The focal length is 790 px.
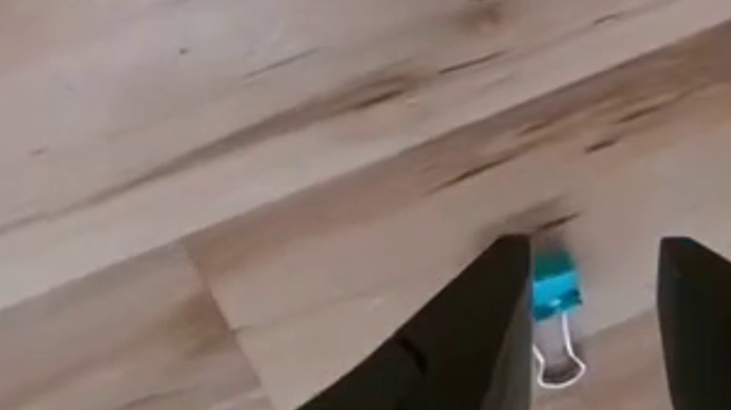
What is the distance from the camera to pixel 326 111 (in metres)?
0.127

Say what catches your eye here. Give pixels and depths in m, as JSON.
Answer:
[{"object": "tiny teal binder clip", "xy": [556, 286], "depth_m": 0.133}]

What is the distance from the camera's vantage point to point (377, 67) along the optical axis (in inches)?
4.90

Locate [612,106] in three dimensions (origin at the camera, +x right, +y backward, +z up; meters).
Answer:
(0.040, -0.125, 0.016)

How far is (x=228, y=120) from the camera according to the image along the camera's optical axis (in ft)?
0.421

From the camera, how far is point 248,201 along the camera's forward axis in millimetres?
133

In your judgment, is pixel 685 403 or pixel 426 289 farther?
pixel 426 289

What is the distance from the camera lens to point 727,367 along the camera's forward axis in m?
0.077

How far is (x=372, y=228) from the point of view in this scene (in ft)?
0.437

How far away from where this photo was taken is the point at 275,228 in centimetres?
13.4

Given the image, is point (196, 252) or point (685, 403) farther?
point (196, 252)

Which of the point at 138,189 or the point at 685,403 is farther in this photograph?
the point at 138,189

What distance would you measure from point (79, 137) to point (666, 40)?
0.302 ft

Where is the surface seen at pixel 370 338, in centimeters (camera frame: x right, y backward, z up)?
(0.1, -14.0, -2.2)

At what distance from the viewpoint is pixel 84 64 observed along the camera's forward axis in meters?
0.127

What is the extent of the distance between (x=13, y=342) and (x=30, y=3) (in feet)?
0.178

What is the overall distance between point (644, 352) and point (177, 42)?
3.68 inches
